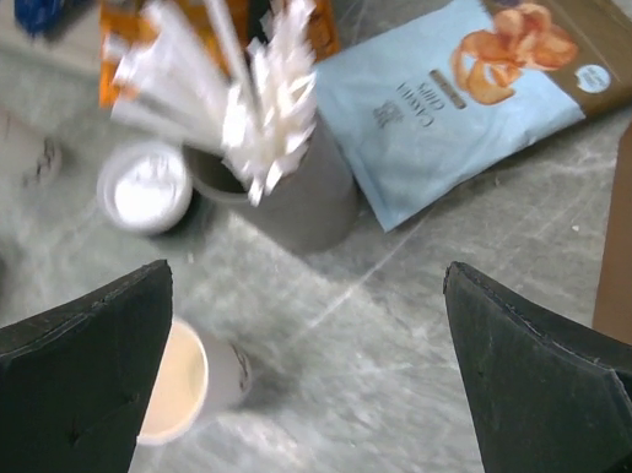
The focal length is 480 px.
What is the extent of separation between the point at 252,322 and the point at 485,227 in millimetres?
235

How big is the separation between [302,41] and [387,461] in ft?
1.090

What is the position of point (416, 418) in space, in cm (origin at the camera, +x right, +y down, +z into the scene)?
(8.4, 15.1, 40.5)

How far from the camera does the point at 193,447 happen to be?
45.4 centimetres

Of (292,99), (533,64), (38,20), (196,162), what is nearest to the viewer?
(292,99)

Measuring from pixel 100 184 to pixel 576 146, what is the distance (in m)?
0.463

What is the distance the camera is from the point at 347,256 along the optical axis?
45.9 cm

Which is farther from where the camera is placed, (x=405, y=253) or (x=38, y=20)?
(x=38, y=20)

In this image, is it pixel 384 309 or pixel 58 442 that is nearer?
pixel 58 442

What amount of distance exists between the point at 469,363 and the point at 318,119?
23.9 cm

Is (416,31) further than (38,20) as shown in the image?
No

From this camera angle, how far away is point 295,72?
0.854ft

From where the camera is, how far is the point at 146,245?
526mm

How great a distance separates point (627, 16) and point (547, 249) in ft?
0.742

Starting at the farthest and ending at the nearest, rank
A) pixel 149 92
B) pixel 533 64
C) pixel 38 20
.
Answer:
pixel 38 20, pixel 533 64, pixel 149 92

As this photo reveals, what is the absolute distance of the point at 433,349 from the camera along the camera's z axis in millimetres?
415

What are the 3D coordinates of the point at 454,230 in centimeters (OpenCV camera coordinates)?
(12.6, -0.5, 43.6)

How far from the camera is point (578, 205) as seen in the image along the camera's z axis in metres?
0.411

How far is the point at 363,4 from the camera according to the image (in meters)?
0.529

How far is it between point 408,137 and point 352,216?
88 millimetres

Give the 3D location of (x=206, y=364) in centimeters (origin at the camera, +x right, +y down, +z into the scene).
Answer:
(-7.8, 9.2, 35.3)

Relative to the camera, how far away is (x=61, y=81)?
2.079ft

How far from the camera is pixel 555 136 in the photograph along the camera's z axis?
0.431m
